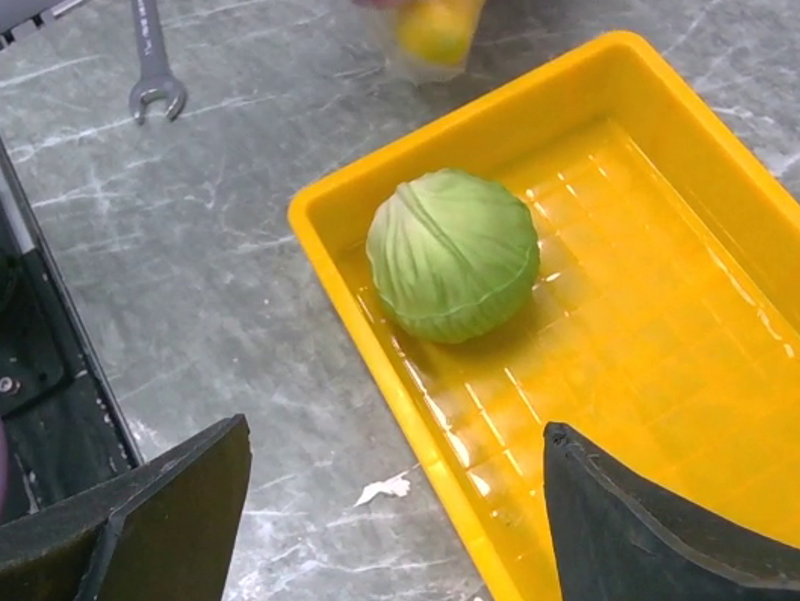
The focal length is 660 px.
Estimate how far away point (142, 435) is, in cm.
41.9
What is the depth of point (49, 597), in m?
0.070
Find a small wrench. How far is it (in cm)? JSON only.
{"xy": [158, 85], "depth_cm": 51.6}
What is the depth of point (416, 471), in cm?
38.9
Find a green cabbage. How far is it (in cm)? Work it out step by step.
Location: (451, 244)
Opposite edges: (374, 283), (533, 225)
Size in pixels = √((533 - 374)² + (283 - 225)²) = 169 px
Physical size ≈ 9.4 cm
Distance from the camera = focal length · physical size / size in pixels = 660 · 9.4 / 169 = 36.7 cm
